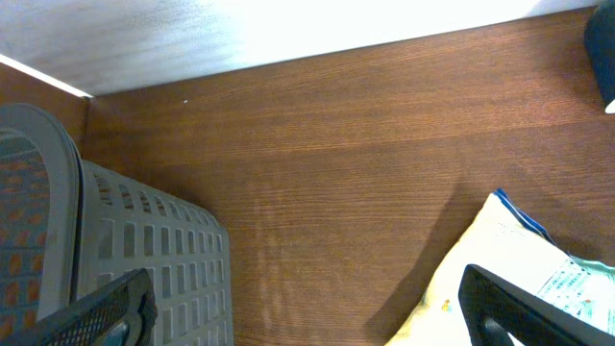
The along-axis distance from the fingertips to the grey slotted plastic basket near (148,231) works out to 16.0 cm.
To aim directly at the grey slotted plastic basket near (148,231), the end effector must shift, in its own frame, down.
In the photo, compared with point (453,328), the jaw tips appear higher.
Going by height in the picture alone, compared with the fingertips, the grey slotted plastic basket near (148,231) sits higher.
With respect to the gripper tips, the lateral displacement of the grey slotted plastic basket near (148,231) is 14.6 cm left.
